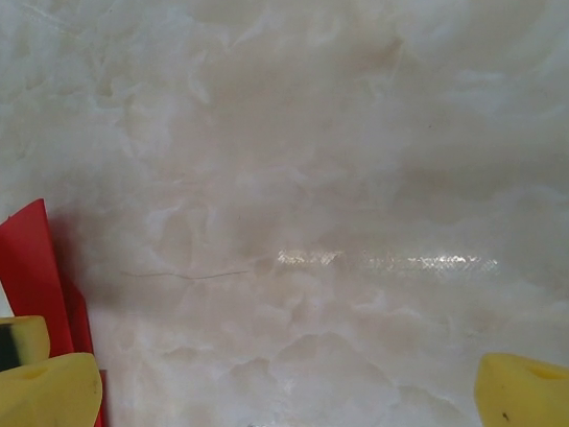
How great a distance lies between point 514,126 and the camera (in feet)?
0.415

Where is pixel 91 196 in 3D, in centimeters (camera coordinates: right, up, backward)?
(-10.5, 0.9, -22.4)

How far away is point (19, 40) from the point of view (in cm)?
27.0

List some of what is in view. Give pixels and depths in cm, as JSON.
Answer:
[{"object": "plane", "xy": [23, 266], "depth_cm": 22.2}]

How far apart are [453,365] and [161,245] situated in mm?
135

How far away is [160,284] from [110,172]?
68 millimetres

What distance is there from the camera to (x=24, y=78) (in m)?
0.264

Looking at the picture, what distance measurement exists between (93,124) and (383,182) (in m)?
0.167

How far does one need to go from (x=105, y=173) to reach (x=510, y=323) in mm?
198

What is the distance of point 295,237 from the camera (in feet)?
0.530

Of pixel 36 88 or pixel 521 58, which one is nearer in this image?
pixel 521 58

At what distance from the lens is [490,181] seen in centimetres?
12.9

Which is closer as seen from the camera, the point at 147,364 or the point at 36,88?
the point at 147,364

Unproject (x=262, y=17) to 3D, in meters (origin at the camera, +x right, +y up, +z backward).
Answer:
(-0.009, 0.084, -0.176)

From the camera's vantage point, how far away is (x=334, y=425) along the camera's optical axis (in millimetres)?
148

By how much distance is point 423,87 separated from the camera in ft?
0.463

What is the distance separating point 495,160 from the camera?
129 mm

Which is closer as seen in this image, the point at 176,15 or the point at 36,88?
the point at 176,15
